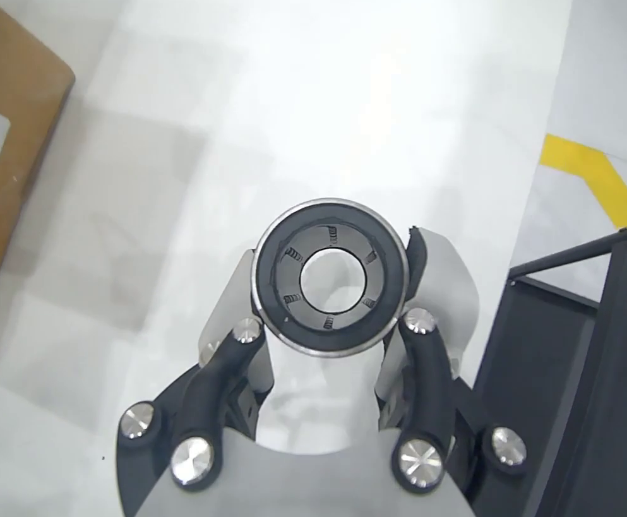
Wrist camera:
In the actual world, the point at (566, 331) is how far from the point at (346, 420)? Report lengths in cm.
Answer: 76.7
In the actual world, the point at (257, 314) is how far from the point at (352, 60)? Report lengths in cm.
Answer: 20.3
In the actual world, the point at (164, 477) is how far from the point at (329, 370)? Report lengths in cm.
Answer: 13.8
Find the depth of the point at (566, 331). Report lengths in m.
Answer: 0.678
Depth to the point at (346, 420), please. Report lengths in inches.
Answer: 7.2
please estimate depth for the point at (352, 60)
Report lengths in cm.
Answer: 21.2
